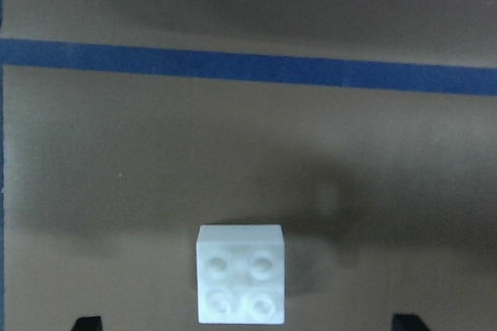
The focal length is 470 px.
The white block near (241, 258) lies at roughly 17 cm from the camera.
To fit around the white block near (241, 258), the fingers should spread 3 cm.
